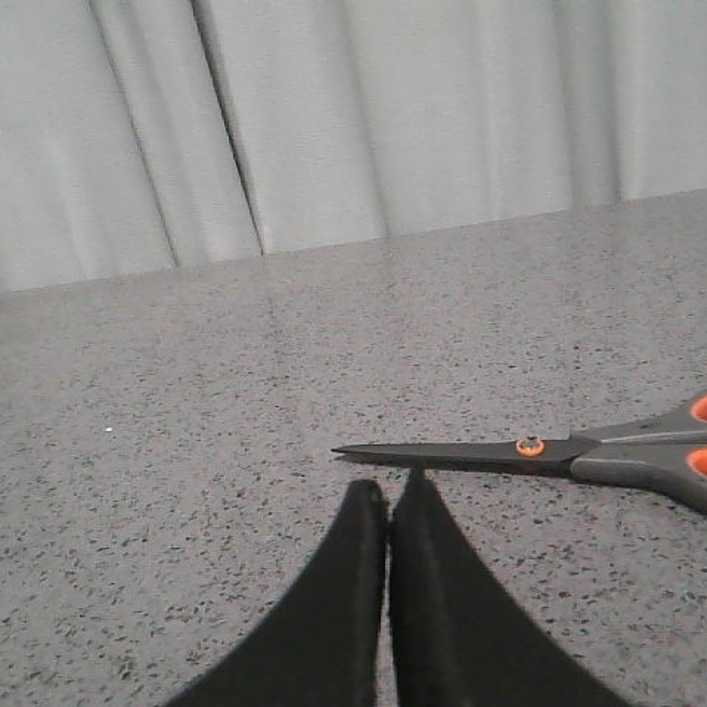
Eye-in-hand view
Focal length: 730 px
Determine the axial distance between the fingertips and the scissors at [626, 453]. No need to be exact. About 128 mm along the axis.
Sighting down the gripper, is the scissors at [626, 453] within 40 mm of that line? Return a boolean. False
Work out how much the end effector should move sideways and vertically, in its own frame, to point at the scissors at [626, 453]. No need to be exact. You'd move 86 mm to the right and 62 mm down.
